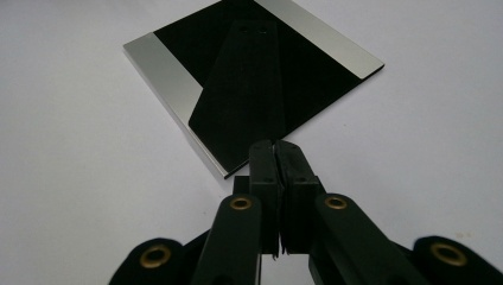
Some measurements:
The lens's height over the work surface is 6.1 in.
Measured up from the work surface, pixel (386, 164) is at 0.0 in.
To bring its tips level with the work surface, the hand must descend 2.1 in.
